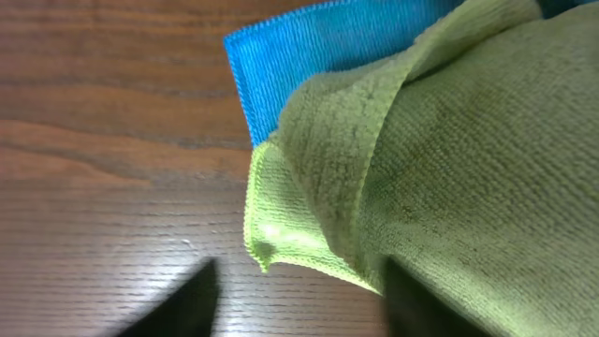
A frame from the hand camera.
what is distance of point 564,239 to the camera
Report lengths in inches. around 3.2 inches
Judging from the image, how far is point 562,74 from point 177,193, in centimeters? around 15.7 centimeters
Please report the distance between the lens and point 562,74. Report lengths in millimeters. around 81 millimeters
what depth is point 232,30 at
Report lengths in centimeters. around 15.3 centimeters
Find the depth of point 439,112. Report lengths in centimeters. around 9.0 centimeters
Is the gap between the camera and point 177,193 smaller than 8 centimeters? no
